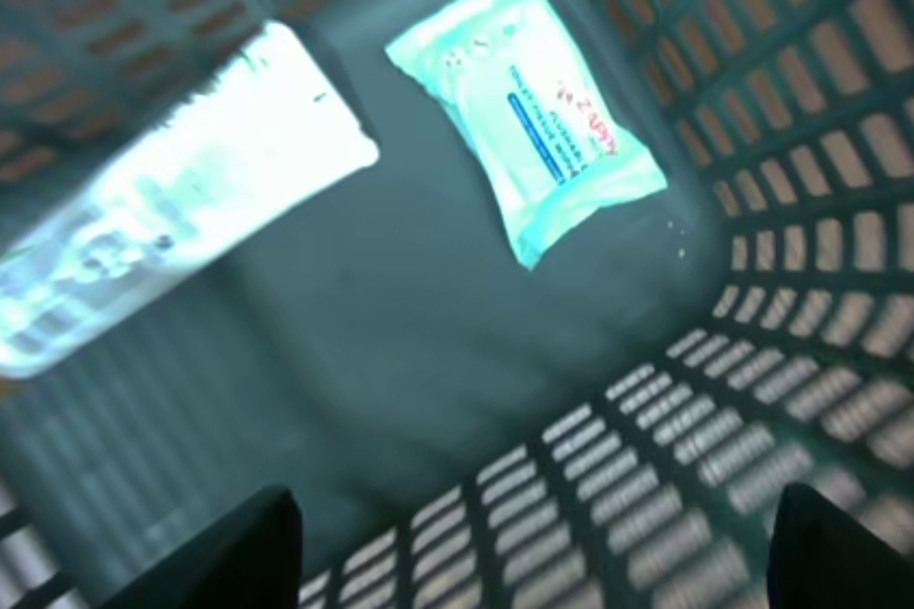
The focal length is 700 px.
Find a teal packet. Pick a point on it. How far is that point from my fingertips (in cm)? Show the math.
Where the fingertips would meet: at (516, 525), depth ~ 9.5 cm
Teal packet: at (489, 55), depth ~ 34.3 cm
Forward = object depth - fingertip depth = 34.3 - 9.5 = 24.8 cm
Right of the fingertips ~ -1.6 cm
Down from the fingertips ~ -14.2 cm
Straight-line distance = sqrt(forward**2 + right**2 + down**2) = sqrt(24.8**2 + (-1.6)**2 + (-14.2)**2) = 28.6 cm
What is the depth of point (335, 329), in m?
0.349
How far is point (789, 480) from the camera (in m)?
0.197
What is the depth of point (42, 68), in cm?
26.7
